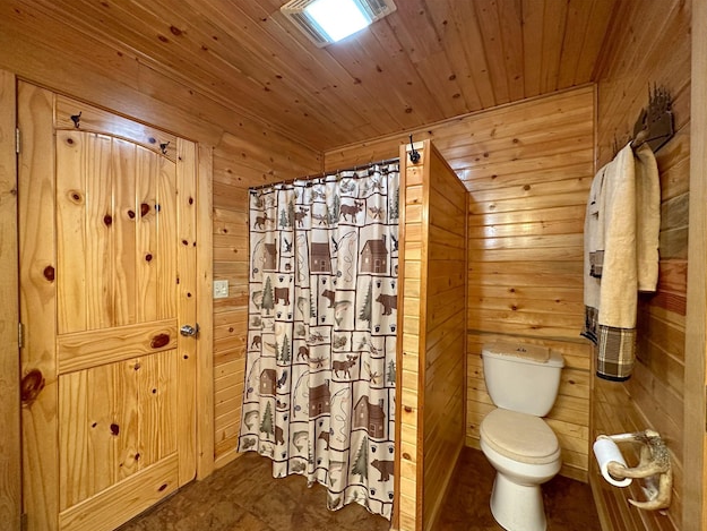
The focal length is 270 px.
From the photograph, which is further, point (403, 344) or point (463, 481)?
point (463, 481)

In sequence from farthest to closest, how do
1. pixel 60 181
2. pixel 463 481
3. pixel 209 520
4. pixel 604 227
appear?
pixel 463 481 > pixel 209 520 > pixel 60 181 > pixel 604 227

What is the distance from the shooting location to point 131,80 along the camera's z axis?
1419 mm

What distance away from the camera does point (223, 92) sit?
1.76 metres

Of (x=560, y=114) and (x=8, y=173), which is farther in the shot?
(x=560, y=114)

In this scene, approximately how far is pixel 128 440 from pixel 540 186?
9.37 feet

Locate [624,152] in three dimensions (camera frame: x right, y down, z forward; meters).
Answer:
(0.85, -0.35, 0.86)

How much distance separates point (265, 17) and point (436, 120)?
136 cm

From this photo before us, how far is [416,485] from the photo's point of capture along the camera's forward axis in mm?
1235

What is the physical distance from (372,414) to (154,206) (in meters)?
1.66

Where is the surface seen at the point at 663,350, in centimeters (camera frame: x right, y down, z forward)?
(89, 24, 78)

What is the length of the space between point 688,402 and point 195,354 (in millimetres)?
2027

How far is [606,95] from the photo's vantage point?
60.1 inches

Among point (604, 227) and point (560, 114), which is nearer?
point (604, 227)

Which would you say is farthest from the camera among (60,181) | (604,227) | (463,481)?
(463,481)

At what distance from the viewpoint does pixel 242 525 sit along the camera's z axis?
1406mm

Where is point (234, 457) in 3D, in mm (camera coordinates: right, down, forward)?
(-830, 1345, 1886)

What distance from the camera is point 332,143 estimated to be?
2.53 metres

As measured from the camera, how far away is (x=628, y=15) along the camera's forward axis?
119 cm

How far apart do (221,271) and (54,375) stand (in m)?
0.88

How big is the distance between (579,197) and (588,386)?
118cm

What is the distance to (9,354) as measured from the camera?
42.9 inches

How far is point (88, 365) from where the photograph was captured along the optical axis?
1299mm
